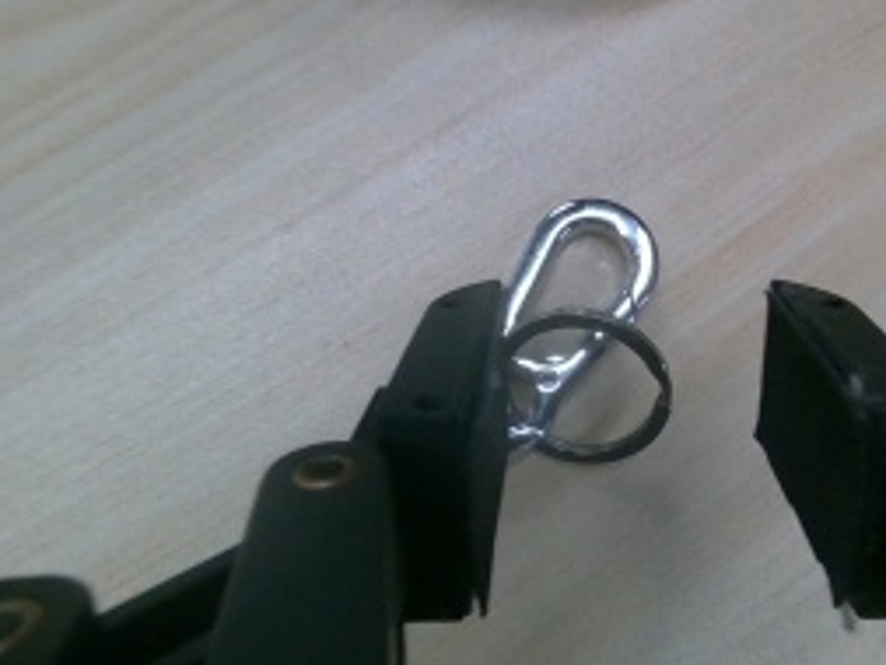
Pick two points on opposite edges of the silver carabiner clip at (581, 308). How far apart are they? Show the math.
Actual span ≈ 4.6 cm
Endpoints: (572, 201), (595, 459)
Span in pixels = √((595 - 572)² + (459 - 201)²) = 259 px
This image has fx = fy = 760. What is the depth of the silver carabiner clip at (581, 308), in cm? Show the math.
Depth = focal length · actual span / span in pixels = 760 · 4.6 / 259 = 13.5 cm
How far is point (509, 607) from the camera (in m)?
0.127
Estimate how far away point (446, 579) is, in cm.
7.4
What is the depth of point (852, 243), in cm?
14.6
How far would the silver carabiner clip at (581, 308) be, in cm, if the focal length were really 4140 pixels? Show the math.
Depth = focal length · actual span / span in pixels = 4140 · 4.6 / 259 = 73.5 cm
